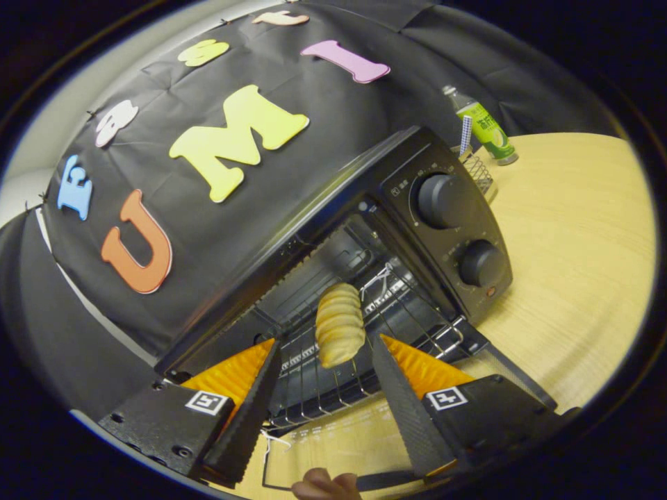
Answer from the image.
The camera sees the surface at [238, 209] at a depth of 0.545m.
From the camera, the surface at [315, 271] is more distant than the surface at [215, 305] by 0.234m.
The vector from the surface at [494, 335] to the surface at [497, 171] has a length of 0.389m.
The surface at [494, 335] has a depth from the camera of 0.156m.
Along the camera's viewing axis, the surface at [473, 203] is 0.111m out.
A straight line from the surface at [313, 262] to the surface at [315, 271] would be 0.016m long.
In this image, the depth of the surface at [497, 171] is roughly 0.352m.
